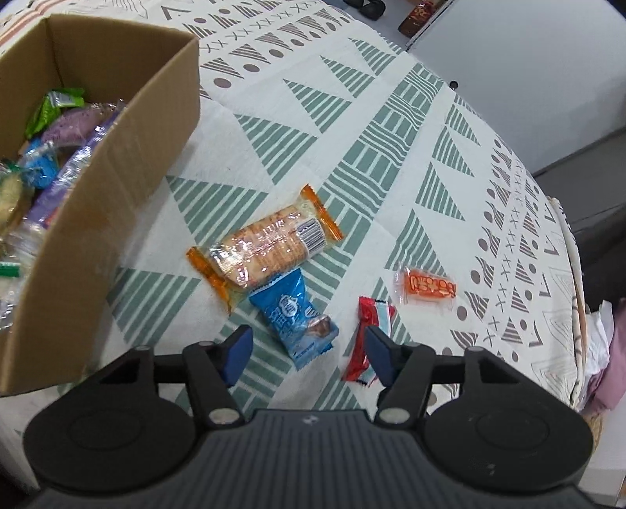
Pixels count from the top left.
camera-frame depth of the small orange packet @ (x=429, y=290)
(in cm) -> 23.3 cm.
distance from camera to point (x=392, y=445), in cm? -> 4.9 cm.
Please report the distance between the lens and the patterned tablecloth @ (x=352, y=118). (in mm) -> 275 mm.
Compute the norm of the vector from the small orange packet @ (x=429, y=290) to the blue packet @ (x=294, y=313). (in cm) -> 12.6 cm.
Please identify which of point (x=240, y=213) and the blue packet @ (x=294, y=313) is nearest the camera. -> The blue packet @ (x=294, y=313).
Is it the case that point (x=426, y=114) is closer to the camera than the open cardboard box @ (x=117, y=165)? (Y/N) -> N.
